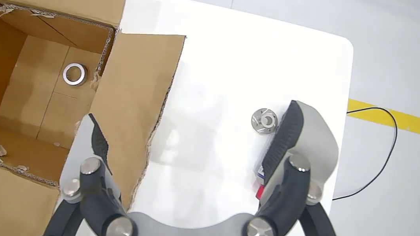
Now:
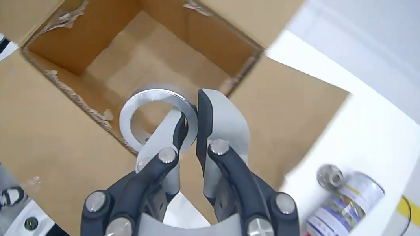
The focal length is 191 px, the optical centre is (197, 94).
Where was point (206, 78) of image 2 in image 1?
hidden
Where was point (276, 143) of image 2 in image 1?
[137, 113]
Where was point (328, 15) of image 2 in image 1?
out of view
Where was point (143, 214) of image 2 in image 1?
on the gripper
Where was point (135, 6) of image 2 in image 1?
[18, 34]
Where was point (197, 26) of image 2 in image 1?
[65, 30]
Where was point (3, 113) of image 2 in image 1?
out of view
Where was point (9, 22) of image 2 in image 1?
out of view
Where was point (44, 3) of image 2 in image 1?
out of view
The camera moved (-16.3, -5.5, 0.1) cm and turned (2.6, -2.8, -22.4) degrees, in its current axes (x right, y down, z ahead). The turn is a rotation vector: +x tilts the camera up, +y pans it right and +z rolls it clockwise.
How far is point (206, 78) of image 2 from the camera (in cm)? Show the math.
In image 1: hidden, so can't triangulate
Depth by eye ≈ 43.2 cm
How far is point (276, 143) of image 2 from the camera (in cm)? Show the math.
In image 1: (137, 113)
Lens distortion: small
Without the rotation = (137, 113) rotated by (-2.6, 2.8, 22.4) degrees = (142, 99)
Disparity in x = 142 - 276 = -134 px
Pixels from centre = 142 - 197 = -55 px
Depth = (focal length · move right - pixels from centre · move ahead) / disparity = (191 · (-16.3) - (-55) · 0.1) / (-134) = (-3113.3 - (-5.5)) / (-134) = -3107.8 / (-134) = 23.2 cm
